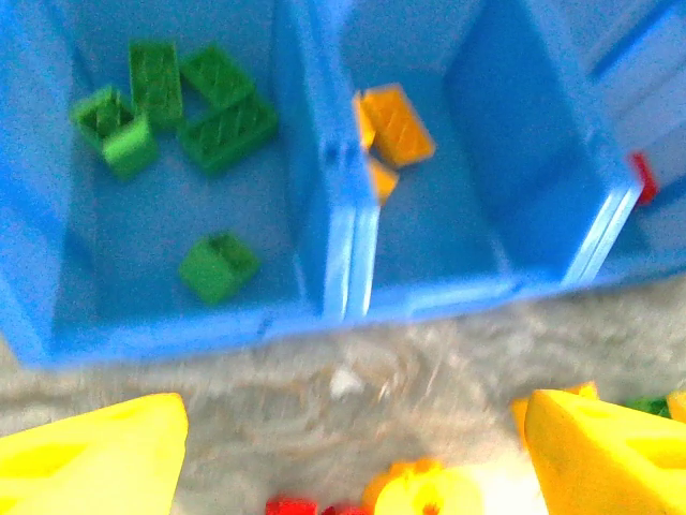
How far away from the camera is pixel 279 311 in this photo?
220 mm

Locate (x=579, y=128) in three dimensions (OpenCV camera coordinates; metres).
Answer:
(0.132, -0.074, 0.238)

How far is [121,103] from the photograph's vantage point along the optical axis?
0.259 metres

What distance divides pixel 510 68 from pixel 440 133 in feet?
0.261

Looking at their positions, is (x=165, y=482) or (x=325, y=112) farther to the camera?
(x=325, y=112)

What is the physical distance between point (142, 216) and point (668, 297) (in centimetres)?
41.5

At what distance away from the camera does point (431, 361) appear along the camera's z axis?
0.941ft

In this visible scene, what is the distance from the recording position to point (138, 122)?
10.01 inches

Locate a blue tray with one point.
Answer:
(338, 268)

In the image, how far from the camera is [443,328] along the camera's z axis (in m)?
0.297

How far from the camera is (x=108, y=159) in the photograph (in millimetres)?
255

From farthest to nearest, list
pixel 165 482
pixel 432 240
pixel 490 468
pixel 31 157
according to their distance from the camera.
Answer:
pixel 432 240, pixel 490 468, pixel 31 157, pixel 165 482

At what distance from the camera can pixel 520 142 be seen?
289mm

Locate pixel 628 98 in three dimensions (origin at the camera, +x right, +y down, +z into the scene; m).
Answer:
(0.246, -0.140, 0.365)

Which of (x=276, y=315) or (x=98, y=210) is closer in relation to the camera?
(x=276, y=315)

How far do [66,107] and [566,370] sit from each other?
0.370 m

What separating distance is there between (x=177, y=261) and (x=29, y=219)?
93mm

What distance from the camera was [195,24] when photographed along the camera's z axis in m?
0.293
